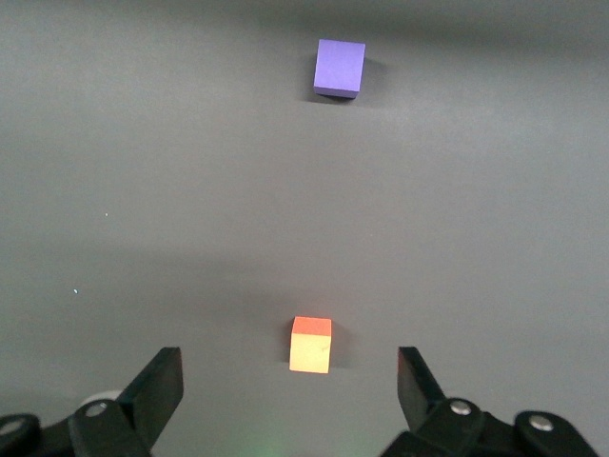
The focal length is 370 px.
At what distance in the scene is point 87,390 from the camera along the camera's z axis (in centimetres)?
66.7

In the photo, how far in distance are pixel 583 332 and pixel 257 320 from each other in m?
0.534

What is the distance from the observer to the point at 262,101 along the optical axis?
1.817 feet

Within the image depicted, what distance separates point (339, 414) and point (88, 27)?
0.744 metres

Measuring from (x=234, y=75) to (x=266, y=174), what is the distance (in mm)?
154

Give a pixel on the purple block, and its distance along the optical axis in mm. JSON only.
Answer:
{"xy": [339, 69], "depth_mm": 483}

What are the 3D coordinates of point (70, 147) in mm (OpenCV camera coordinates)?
(-378, -133, 584)

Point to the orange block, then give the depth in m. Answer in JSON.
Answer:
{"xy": [312, 346], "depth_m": 0.559}

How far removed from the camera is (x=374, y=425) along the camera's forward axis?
0.646 meters

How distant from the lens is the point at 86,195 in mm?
597

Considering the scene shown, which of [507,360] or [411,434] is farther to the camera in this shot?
[507,360]

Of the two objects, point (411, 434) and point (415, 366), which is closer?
point (411, 434)

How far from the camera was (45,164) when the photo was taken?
1.939 ft

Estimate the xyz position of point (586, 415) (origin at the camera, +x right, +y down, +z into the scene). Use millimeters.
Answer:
(474, 314, 619)

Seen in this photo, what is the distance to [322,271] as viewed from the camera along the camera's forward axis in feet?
1.964

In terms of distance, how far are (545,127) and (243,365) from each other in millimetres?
612

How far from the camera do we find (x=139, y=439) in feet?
0.284

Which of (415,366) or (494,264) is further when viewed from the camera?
(494,264)

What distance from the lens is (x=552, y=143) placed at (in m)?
0.542
